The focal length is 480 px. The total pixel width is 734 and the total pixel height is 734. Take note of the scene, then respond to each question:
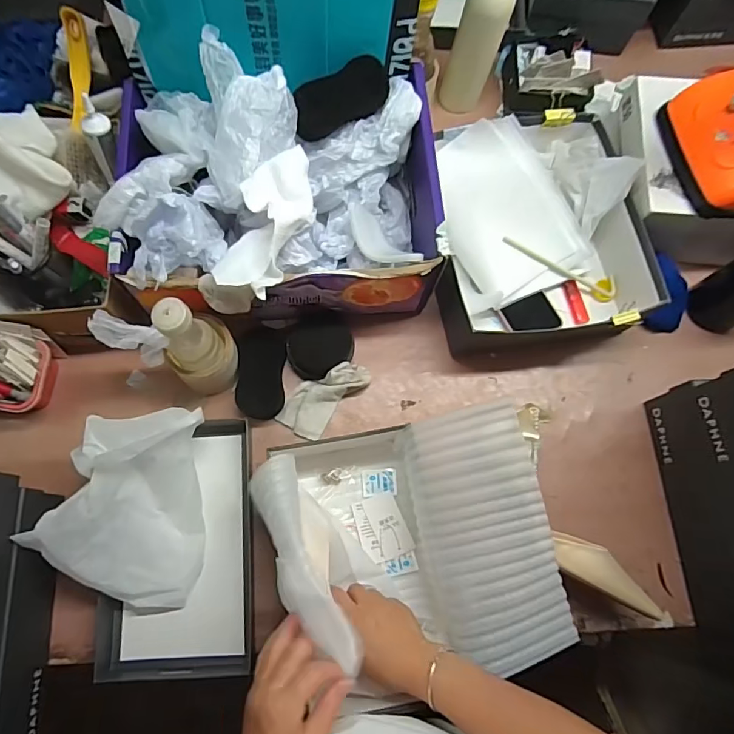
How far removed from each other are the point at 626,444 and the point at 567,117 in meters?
0.46

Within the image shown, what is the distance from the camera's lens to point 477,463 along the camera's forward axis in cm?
51.7

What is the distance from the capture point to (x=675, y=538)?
63.6cm

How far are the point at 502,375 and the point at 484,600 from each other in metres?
0.32

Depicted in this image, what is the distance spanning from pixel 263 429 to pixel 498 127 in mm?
528

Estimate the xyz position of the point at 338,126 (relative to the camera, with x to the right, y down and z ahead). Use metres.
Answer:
(-0.042, -0.309, 0.638)

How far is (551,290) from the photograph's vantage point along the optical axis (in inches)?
28.78

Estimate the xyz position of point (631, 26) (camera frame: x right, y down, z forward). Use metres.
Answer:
(0.413, -0.538, 0.844)

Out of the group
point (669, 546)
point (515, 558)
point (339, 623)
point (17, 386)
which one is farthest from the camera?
point (669, 546)

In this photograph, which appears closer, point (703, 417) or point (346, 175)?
point (703, 417)

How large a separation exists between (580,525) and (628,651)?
48.3 centimetres

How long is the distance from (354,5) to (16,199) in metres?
0.49

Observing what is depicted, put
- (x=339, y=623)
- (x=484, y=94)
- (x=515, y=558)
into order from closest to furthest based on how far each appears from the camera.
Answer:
1. (x=339, y=623)
2. (x=515, y=558)
3. (x=484, y=94)

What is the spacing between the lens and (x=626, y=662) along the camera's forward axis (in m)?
0.92

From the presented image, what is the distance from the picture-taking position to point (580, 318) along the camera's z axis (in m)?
0.72

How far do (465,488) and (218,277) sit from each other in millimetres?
356

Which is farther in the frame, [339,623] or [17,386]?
[17,386]

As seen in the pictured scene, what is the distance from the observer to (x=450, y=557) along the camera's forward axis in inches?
20.65

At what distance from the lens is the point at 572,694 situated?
0.81 metres

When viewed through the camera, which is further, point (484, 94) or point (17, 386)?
point (484, 94)

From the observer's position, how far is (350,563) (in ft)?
1.84

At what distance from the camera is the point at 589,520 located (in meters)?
0.65

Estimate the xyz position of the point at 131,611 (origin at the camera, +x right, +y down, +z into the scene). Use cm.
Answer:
(-29.7, 30.8, 55.1)
